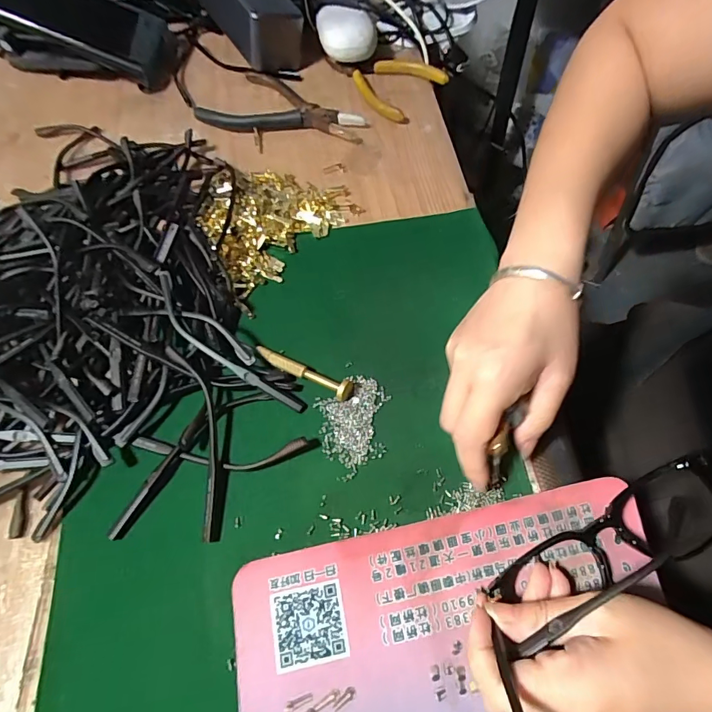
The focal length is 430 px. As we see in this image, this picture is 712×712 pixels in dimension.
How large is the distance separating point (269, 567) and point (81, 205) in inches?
11.52

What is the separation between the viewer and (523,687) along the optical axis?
0.16 metres

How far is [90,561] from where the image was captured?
0.869 ft

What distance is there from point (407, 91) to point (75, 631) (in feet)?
1.67

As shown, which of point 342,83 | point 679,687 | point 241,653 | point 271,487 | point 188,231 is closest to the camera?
point 679,687

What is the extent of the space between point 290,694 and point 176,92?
516 mm

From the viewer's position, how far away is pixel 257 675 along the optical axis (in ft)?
0.73

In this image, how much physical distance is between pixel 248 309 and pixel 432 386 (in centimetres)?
14.9

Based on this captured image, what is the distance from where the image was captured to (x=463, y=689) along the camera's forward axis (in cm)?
20.6

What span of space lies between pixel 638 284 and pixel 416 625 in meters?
1.48

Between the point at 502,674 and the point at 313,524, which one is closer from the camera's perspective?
the point at 502,674

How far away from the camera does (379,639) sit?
0.727 feet

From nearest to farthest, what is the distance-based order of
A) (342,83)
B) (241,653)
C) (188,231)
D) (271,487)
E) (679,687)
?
(679,687)
(241,653)
(271,487)
(188,231)
(342,83)

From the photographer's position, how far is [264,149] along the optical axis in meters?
0.43

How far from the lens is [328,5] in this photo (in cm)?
48.2

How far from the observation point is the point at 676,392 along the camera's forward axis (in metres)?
0.31

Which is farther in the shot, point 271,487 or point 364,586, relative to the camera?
point 271,487

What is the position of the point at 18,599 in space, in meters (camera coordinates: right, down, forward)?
(-0.188, 0.139, 0.260)

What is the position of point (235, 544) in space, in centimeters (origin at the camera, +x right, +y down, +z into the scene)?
(-7.0, 11.3, 26.0)

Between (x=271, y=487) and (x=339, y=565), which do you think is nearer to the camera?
(x=339, y=565)

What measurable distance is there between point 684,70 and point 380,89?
0.956ft

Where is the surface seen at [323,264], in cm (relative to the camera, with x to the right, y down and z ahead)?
(-2.3, -7.0, 35.8)

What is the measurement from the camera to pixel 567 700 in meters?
0.15
